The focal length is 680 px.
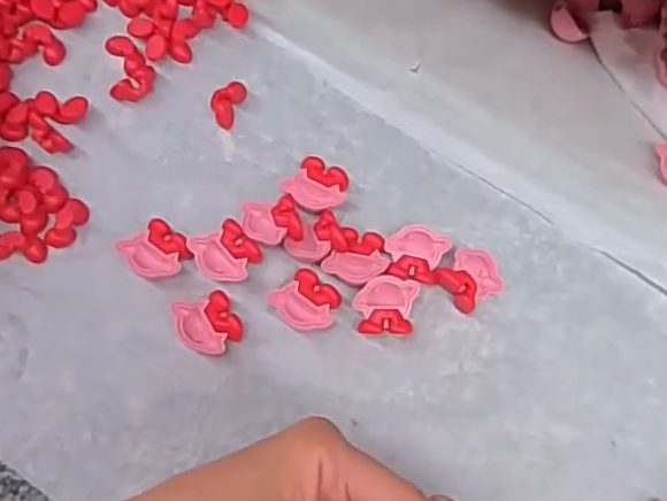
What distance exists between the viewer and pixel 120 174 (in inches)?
16.69

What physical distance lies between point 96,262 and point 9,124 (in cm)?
10.5

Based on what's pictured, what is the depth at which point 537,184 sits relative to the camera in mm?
430

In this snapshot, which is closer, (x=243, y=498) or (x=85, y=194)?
(x=243, y=498)

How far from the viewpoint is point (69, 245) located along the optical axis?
1.330 ft

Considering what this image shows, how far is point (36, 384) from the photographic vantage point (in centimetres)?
37.9

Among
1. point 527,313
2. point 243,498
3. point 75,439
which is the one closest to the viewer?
point 243,498

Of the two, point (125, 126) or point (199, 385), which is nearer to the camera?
point (199, 385)

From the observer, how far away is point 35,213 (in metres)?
0.403

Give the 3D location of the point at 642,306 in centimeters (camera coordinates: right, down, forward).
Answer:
(18.9, 3.4, 41.7)

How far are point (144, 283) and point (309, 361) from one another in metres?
0.107

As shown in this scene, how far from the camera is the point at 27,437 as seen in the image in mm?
368

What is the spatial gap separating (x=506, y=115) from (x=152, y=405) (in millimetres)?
278

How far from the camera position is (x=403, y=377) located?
1.294 ft

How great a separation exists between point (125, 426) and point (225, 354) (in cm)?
6.7

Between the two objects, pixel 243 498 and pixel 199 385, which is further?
pixel 199 385

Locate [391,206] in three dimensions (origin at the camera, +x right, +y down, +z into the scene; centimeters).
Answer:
(3.6, -2.8, 42.5)

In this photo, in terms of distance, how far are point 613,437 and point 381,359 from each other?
0.459 ft

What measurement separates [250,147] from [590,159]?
21.6 cm

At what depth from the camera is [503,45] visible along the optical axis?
1.442 ft

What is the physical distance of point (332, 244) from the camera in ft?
1.300

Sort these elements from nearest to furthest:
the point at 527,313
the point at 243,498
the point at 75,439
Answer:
the point at 243,498, the point at 75,439, the point at 527,313

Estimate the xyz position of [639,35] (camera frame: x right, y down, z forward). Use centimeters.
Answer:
(19.2, -13.5, 42.5)
